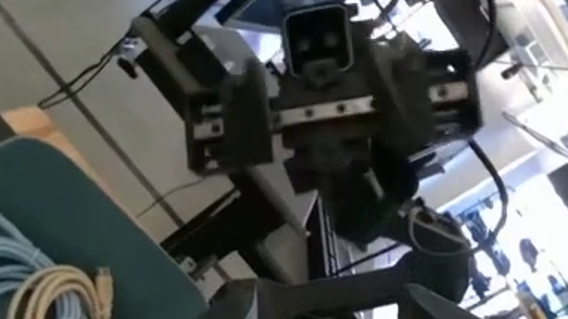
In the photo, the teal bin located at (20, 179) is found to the left of the gripper.
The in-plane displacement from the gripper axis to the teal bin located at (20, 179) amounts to 0.266 m left and 0.070 m down.
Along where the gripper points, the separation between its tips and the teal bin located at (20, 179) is 0.355 m.
